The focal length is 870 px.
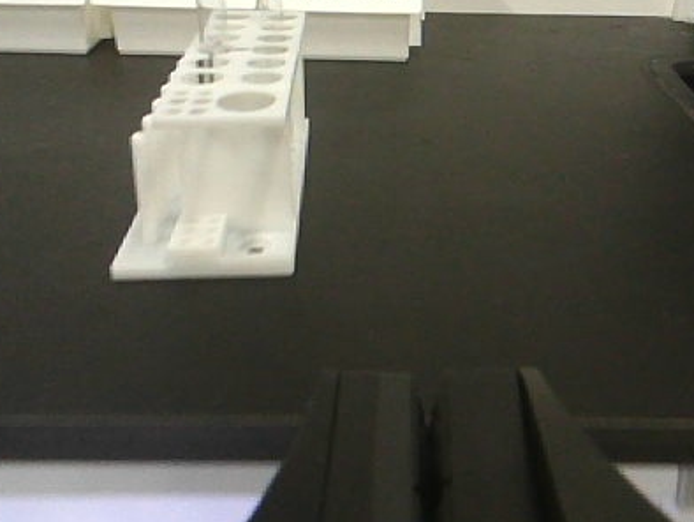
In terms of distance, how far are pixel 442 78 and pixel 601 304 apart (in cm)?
40.3

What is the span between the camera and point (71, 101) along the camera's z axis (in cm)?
75.9

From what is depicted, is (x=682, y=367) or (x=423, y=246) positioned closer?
(x=682, y=367)

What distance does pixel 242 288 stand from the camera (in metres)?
0.49

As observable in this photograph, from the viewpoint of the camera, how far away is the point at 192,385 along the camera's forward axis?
1.365 feet

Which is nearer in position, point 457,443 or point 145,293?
point 457,443

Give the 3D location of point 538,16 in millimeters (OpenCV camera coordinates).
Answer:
(230, -294, 1017)

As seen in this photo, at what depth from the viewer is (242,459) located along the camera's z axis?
1.329 feet

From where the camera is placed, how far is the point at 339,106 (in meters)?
0.74

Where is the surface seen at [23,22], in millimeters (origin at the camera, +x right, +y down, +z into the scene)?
(-311, -233, 864)

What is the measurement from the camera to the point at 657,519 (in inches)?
3.27

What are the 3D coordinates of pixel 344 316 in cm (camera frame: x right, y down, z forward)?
(-0.1, 2.9, 46.3)

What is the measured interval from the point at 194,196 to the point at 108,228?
7.2cm

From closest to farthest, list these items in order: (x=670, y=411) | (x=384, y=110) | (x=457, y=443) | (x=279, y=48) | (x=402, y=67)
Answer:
(x=457, y=443)
(x=670, y=411)
(x=279, y=48)
(x=384, y=110)
(x=402, y=67)

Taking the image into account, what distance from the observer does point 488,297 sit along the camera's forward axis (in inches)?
18.73

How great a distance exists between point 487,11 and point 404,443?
101.0 cm

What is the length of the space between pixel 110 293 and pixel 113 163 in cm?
18.5

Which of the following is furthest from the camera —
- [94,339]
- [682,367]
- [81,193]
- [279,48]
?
[81,193]

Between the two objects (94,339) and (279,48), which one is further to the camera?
(279,48)

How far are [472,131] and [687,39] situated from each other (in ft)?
1.28

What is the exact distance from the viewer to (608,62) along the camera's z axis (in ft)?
2.80

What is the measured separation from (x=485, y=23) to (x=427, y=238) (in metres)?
0.54

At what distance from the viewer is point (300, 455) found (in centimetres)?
10.0
